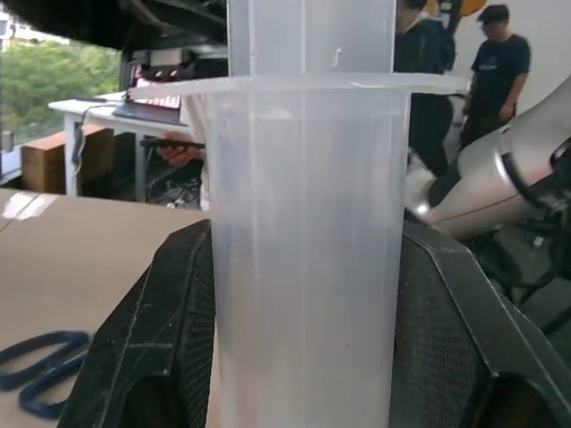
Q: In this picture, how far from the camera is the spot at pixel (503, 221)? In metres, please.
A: 0.325
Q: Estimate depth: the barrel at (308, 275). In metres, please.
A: 0.080
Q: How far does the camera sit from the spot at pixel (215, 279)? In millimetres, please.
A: 91
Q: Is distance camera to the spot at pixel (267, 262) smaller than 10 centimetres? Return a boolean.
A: True
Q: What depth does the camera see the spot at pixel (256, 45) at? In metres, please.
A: 0.077
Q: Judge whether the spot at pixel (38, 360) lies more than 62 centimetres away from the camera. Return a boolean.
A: False
